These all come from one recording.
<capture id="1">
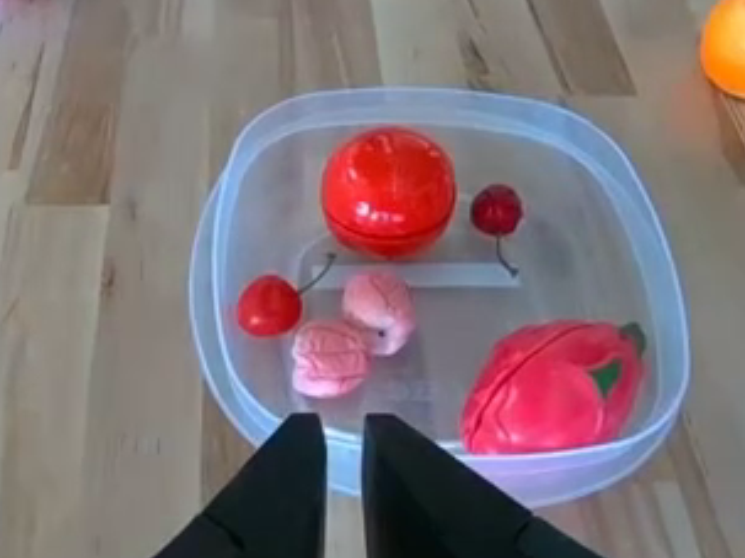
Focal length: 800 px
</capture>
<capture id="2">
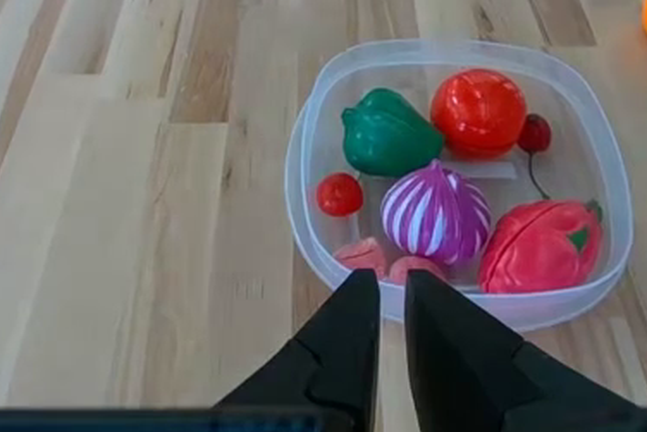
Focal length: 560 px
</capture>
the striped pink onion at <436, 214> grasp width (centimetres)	5.6
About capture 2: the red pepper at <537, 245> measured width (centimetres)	5.4
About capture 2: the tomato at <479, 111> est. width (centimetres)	5.5
